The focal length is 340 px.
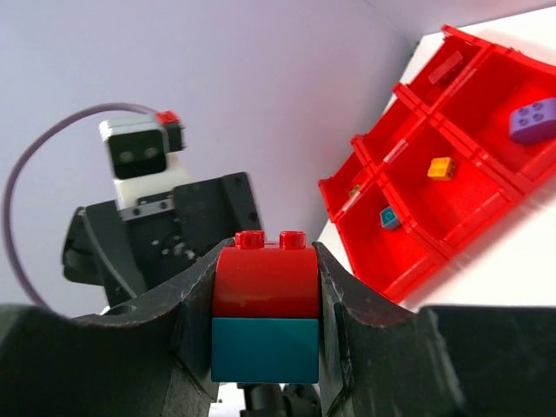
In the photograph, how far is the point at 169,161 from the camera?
0.275 m

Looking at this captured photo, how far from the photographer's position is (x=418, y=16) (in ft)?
2.237

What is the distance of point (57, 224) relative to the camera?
649 millimetres

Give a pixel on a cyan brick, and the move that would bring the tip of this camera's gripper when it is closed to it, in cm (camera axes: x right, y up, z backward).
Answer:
(265, 349), offset (0.0, -2.3, 5.1)

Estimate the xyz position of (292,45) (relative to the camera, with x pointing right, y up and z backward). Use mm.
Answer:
(15, 330, -696)

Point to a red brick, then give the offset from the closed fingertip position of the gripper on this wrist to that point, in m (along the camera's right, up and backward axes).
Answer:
(265, 278), offset (-0.001, -0.003, 0.045)

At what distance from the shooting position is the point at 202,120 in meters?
0.679

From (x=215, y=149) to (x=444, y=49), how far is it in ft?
1.526

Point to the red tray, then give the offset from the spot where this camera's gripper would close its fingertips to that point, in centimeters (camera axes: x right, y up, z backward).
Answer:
(391, 261), offset (18.3, -7.2, -42.0)

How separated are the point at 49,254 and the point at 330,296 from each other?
0.742 metres

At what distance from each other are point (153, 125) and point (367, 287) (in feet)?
0.691

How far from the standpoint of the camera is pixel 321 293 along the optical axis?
105 millimetres

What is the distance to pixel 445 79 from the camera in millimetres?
591

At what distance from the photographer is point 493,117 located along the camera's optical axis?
50.5cm

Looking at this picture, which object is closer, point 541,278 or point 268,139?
point 541,278

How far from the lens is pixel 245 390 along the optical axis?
53.6cm

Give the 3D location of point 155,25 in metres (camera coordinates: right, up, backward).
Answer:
(-0.233, 0.326, -0.608)

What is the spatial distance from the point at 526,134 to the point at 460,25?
333mm

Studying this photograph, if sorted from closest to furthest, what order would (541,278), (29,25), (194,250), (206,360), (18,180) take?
(206,360)
(194,250)
(541,278)
(29,25)
(18,180)
